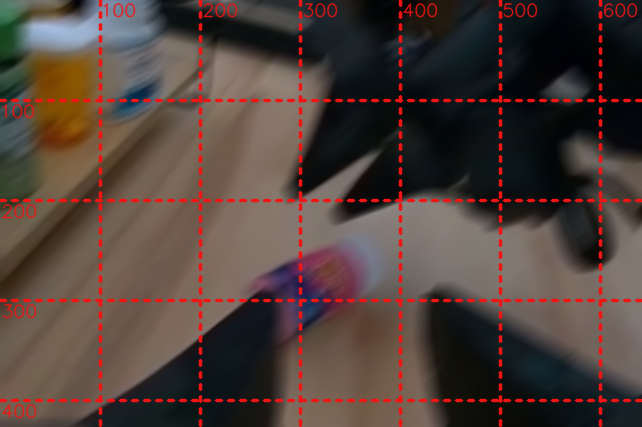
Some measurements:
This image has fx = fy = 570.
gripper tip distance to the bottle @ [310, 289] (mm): 196
